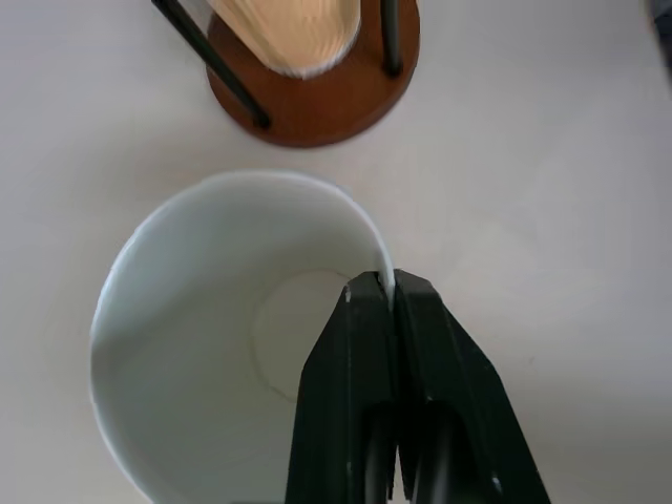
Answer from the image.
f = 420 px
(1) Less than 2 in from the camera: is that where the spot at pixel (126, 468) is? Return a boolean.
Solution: false
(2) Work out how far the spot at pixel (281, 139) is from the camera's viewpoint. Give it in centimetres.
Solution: 19.5 cm
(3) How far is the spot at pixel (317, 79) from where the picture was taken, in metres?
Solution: 0.193 m
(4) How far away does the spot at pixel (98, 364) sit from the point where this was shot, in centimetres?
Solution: 8.5 cm
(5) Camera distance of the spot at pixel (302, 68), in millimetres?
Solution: 185 mm
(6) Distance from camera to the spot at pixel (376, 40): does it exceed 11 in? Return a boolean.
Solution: false
